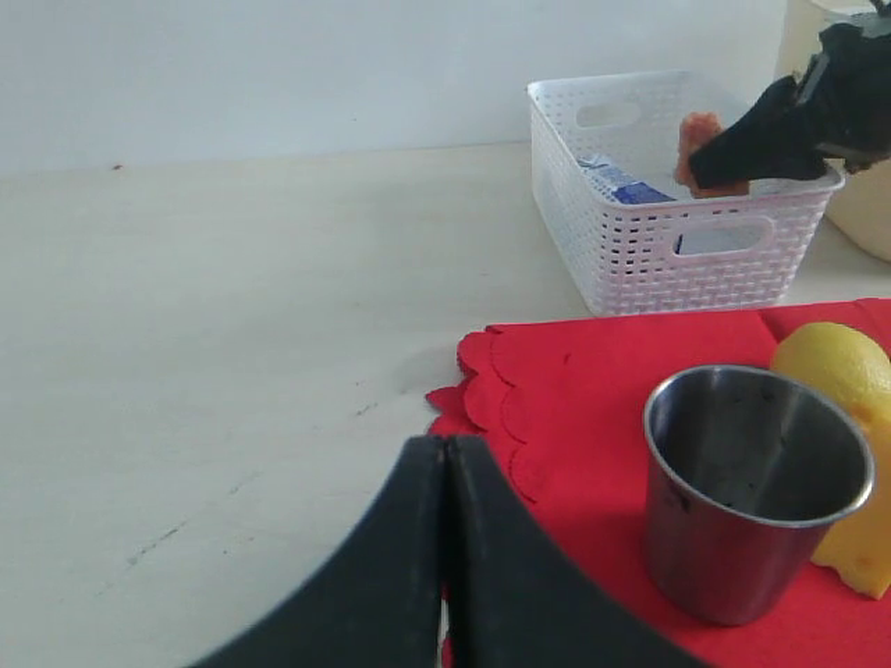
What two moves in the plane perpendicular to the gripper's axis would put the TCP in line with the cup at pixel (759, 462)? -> Aligning the claw with the cup at pixel (759, 462) in the tool frame takes 13.1 centimetres right and 9.3 centimetres down.
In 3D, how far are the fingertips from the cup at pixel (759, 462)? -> The gap from the gripper tips to the cup at pixel (759, 462) is around 21.8 centimetres.
